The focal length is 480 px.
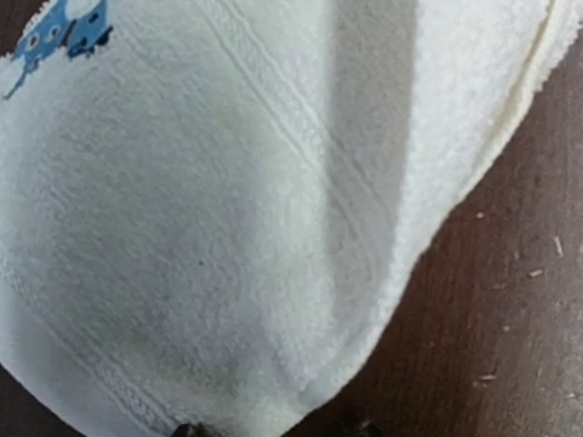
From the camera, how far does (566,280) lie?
0.282 ft

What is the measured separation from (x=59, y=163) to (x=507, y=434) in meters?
0.115

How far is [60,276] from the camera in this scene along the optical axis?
103 millimetres

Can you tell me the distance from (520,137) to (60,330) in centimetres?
11.1

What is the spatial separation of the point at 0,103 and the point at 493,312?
12.4 cm

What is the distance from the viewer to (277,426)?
0.096m

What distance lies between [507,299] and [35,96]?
0.115 m

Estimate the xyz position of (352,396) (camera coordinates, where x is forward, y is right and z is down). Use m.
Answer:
(0.099, 0.013, 0.039)

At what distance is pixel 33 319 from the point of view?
0.105 meters

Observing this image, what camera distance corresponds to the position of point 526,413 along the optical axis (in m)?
0.089

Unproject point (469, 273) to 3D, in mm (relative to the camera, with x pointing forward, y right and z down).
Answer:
(91, 36, 11)

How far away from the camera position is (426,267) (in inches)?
3.69

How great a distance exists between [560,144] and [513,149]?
10 mm

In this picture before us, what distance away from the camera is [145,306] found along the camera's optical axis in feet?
0.323

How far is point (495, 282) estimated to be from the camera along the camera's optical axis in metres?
0.090

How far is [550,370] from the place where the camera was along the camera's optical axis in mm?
87

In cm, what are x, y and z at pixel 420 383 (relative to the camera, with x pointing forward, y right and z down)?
(9.5, 2.7, 3.5)
